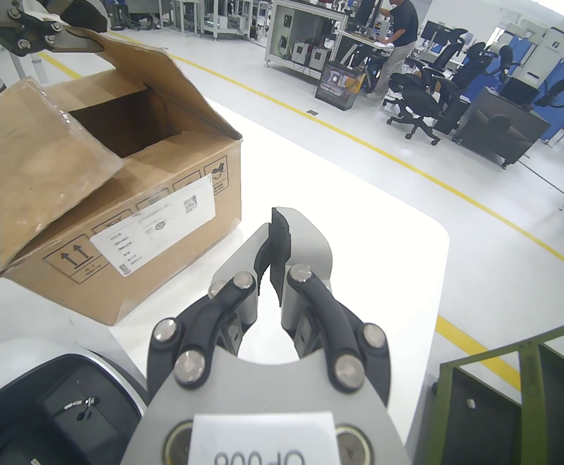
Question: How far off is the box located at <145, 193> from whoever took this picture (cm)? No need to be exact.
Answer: The box located at <145, 193> appears at a camera distance of 20 cm.

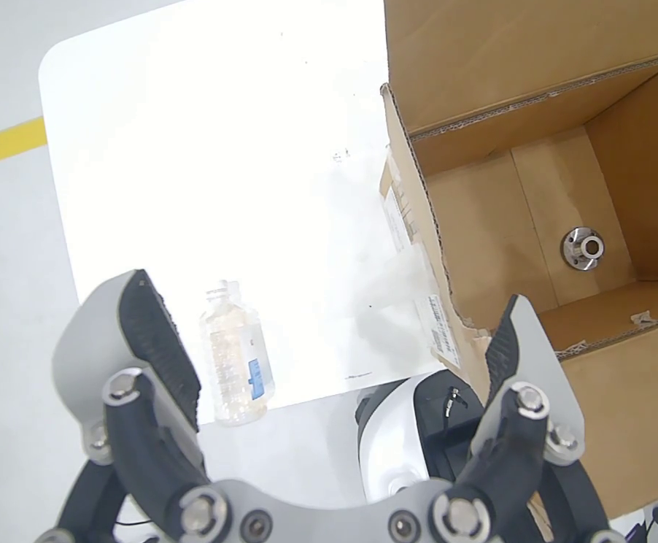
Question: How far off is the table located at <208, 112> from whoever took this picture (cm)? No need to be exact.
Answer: The table located at <208, 112> appears at a camera distance of 49 cm.

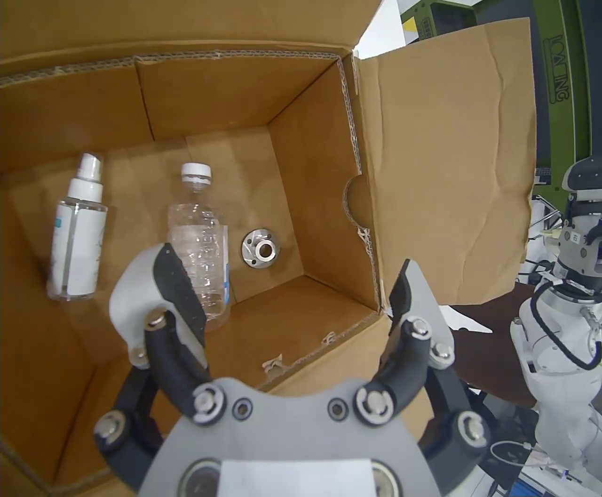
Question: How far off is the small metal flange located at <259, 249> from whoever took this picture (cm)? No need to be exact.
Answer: The small metal flange located at <259, 249> appears at a camera distance of 32 cm.

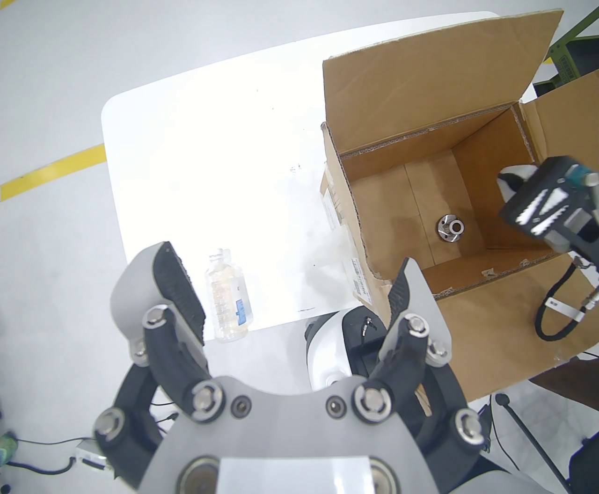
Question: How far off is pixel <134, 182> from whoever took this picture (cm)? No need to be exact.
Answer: Pixel <134, 182> appears at a camera distance of 49 cm.

